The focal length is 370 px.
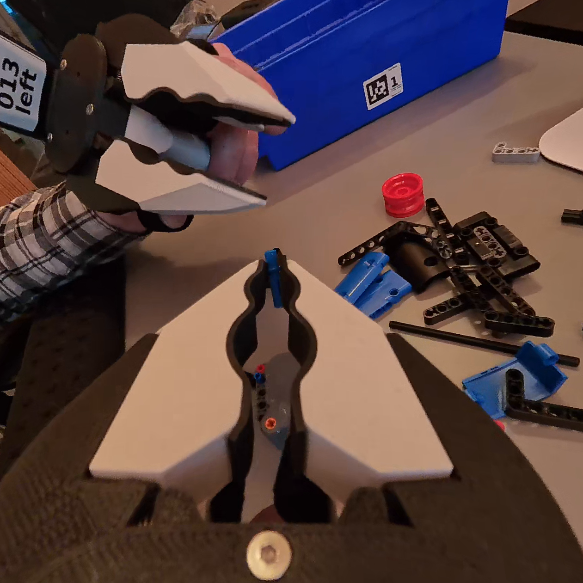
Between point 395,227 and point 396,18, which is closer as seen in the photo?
point 395,227

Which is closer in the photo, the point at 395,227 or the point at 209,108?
the point at 209,108

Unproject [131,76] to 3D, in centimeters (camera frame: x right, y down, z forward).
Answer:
(-7.8, -10.3, 17.8)

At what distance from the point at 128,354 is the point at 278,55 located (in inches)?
21.27

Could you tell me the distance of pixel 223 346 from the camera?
89 mm

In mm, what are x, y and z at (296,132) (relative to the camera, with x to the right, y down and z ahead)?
(3, -165, 390)

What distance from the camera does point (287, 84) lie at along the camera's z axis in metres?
0.351

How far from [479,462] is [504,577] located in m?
0.018

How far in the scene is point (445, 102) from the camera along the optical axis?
0.389 meters

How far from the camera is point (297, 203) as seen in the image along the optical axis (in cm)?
36.6

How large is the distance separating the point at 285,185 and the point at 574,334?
0.282 meters

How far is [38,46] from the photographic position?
4.665 m

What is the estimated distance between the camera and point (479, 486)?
6.3 centimetres

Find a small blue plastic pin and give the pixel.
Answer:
[273, 277]

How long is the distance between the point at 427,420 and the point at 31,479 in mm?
71

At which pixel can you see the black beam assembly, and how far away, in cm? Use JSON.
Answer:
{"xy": [469, 267], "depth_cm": 24.7}

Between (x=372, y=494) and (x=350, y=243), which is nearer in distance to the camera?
(x=372, y=494)

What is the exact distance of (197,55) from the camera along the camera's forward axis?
0.157 metres

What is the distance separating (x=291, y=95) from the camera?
360mm
